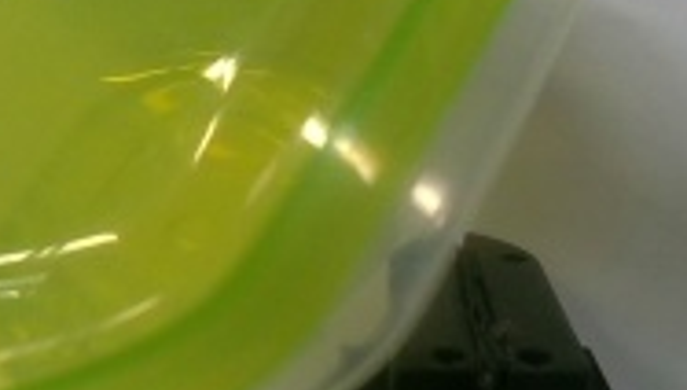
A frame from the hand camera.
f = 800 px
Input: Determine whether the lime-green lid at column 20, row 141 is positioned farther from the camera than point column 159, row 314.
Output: yes
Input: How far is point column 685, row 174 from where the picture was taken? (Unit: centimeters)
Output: Maybe 12.4 cm.
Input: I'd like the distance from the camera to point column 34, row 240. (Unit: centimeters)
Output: The depth is 13.3 cm.
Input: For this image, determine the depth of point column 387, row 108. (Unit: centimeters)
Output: 13.4 cm, roughly.
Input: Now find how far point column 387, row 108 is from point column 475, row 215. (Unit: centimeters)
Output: Roughly 2.6 cm.
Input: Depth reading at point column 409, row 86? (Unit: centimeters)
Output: Its depth is about 13.6 cm.
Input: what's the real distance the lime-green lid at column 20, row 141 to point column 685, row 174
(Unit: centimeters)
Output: My estimate is 11.6 cm.
